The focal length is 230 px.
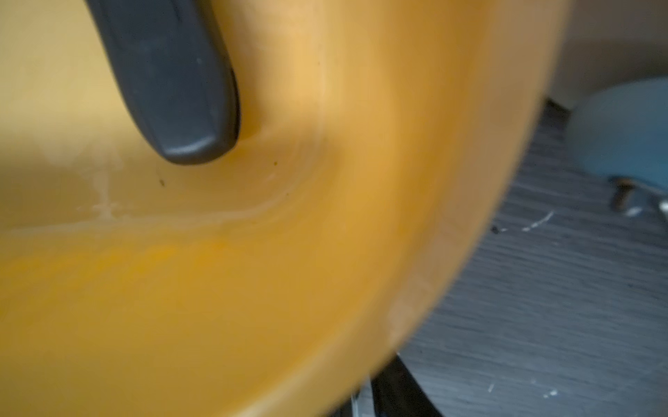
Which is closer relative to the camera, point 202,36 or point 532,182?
point 202,36

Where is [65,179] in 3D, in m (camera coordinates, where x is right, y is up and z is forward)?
(-0.086, 0.009, 0.077)

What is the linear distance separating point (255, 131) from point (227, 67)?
0.71 inches

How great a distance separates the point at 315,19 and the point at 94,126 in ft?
0.248

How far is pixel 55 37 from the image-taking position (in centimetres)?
6.9

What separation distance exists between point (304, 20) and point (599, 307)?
0.143 m

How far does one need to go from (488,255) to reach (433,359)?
0.045 metres

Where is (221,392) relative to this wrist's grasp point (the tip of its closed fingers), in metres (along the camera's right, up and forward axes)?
(-0.023, 0.013, -0.044)

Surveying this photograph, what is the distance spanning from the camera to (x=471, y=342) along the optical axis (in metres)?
0.094

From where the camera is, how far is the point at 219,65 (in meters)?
0.062

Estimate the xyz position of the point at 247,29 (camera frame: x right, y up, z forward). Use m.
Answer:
(-0.023, 0.049, 0.069)

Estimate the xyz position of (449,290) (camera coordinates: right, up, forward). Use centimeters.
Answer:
(4.8, -2.9, 9.0)

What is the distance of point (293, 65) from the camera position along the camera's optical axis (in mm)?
72

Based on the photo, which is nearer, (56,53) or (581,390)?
(56,53)

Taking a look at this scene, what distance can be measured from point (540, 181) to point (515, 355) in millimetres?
65

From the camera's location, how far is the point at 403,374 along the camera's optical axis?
0.228 ft

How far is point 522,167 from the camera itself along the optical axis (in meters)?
0.081

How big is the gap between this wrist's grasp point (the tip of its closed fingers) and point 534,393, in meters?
0.089

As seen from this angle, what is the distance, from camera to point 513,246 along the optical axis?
3.40 inches

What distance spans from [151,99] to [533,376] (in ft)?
0.534

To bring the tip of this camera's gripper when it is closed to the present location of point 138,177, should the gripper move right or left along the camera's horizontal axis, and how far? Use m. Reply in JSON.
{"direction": "left", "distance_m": 0.063}

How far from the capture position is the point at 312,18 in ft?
0.224

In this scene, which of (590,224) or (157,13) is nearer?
(157,13)

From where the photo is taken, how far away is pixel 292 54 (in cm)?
7.1

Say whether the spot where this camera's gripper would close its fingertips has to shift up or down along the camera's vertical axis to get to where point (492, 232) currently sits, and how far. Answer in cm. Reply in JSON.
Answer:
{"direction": "up", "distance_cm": 4.3}
